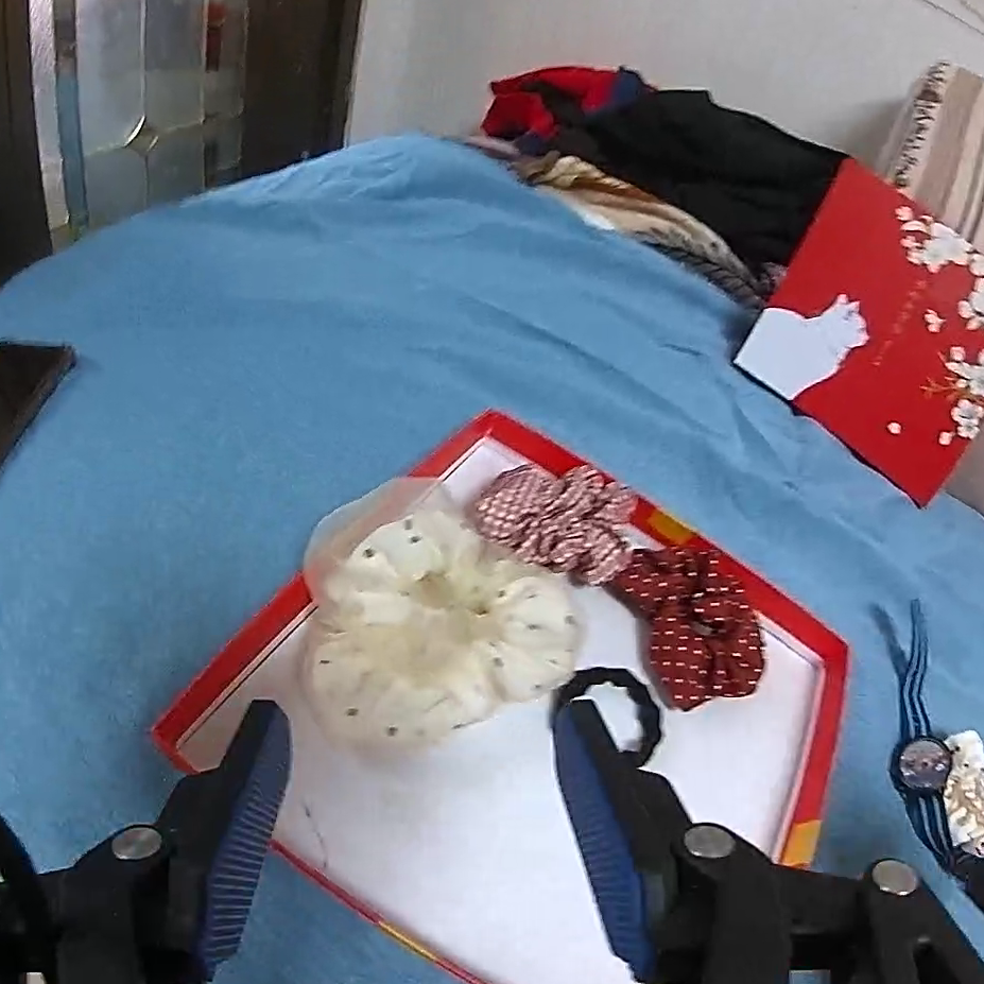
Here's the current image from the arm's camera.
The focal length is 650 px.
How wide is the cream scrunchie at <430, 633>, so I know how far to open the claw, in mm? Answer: My estimate is 114 millimeters.
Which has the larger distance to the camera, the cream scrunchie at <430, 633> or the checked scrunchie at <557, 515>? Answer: The checked scrunchie.
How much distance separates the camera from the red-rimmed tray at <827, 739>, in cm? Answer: I'd estimate 28.3 centimeters.
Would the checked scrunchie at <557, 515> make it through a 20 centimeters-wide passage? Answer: yes
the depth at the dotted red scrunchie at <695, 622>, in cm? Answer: About 30.2 centimeters.
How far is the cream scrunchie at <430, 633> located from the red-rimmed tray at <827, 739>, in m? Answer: Around 0.217 meters.
